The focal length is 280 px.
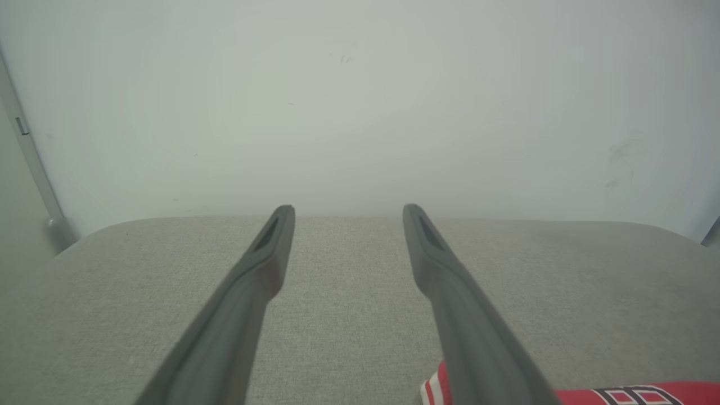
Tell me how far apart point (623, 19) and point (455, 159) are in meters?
0.459

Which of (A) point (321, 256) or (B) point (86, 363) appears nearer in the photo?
(B) point (86, 363)

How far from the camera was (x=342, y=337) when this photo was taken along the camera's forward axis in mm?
252

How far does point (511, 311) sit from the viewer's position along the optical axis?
28.8 cm

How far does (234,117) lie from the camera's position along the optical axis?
57.2cm

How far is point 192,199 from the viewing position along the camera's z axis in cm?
64.2

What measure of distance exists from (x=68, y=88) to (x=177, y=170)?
0.252 m

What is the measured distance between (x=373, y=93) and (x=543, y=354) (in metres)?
0.505

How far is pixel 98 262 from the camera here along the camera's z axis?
12.97 inches

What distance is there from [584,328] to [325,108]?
1.753 feet

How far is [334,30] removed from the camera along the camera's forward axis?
521 millimetres

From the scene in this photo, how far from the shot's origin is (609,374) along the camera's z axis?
22.9 cm

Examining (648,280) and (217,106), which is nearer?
(648,280)

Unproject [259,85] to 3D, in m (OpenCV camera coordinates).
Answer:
(-0.199, -0.214, 0.550)

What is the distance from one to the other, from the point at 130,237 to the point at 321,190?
1.202 feet

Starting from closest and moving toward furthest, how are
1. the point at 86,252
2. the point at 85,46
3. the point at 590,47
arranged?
the point at 86,252 → the point at 85,46 → the point at 590,47

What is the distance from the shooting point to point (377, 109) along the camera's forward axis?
591 millimetres

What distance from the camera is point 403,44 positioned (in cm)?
54.2

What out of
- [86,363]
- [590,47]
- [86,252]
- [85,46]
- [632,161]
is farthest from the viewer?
[632,161]

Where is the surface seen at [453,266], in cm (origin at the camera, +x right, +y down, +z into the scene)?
(2.5, 2.0, 7.5)

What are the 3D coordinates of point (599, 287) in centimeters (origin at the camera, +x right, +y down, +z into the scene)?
(30.2, 11.9, 33.4)

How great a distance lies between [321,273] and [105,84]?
58.4 cm

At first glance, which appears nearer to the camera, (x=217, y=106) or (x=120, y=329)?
(x=120, y=329)
